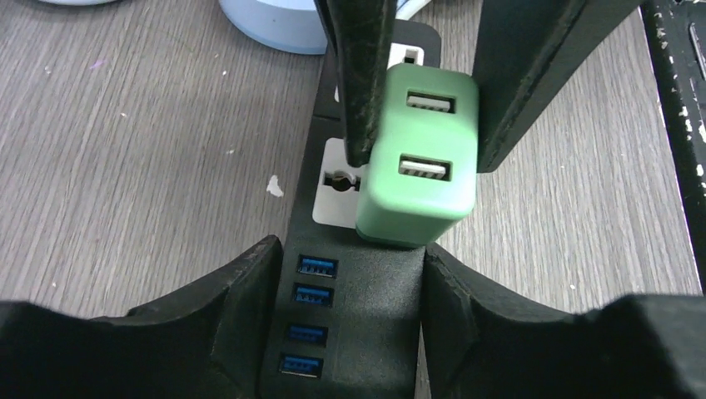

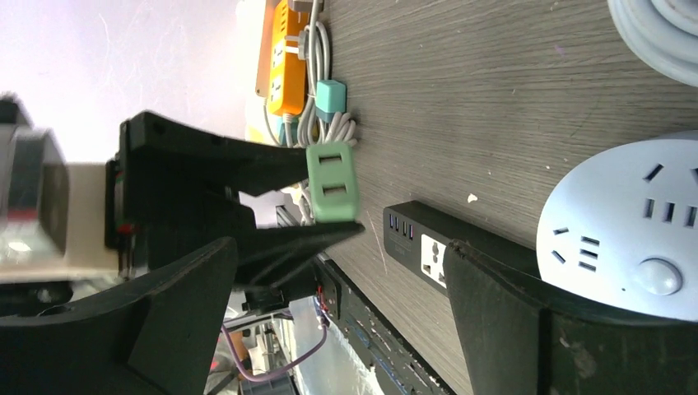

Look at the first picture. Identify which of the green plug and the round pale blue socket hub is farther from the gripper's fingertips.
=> round pale blue socket hub
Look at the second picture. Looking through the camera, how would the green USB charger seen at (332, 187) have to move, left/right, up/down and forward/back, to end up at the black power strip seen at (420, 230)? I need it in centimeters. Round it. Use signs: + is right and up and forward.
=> [7, -3, 9]
